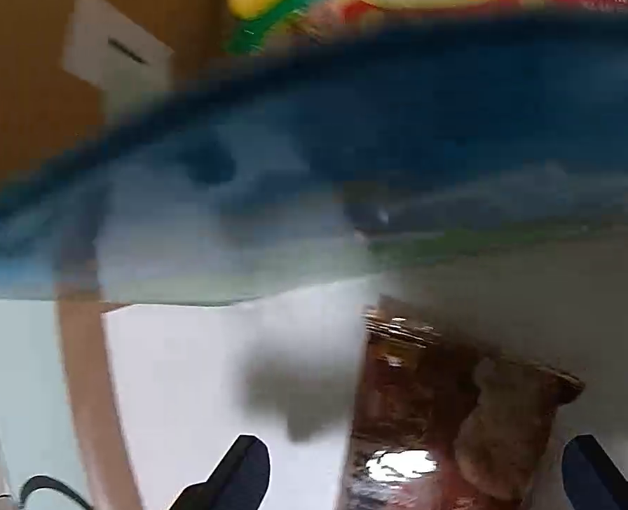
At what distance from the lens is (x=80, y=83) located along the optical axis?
9.1cm

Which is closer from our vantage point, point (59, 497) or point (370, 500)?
point (370, 500)

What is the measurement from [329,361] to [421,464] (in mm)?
37

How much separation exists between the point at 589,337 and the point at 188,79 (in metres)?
0.144

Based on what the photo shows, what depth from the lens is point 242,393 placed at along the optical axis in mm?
122

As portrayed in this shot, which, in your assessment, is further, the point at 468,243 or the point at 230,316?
the point at 230,316

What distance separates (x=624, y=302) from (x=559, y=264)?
2.1 cm

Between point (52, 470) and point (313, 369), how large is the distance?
0.143 meters

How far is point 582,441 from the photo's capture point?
79 mm

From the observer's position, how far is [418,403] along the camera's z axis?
0.339 ft

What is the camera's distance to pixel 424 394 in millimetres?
103

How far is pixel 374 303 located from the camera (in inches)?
4.42

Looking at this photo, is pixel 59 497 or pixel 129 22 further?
pixel 59 497

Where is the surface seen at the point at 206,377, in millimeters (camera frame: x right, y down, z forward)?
(-34, 36, 126)

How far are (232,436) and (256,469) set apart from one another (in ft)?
0.092

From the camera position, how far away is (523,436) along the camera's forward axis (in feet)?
0.309

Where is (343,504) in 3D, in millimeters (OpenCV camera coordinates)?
(6, 69, 106)

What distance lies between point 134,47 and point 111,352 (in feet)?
0.330

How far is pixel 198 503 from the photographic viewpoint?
7.7 centimetres

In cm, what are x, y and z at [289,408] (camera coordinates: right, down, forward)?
(-0.8, 4.2, 11.6)

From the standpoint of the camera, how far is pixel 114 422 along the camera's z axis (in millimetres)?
140
